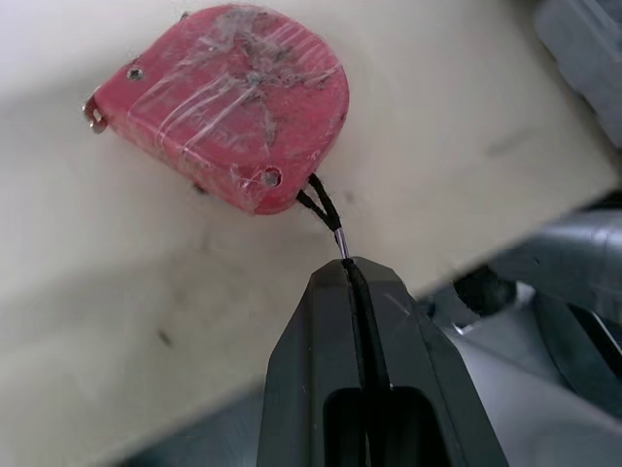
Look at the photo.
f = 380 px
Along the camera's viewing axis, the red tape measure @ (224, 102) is 4 inches out.
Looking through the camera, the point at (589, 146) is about 5 inches away.
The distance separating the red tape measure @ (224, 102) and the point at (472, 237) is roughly 3 inches.
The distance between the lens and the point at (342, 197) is 4 inches.
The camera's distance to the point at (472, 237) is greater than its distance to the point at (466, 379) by 2 inches.
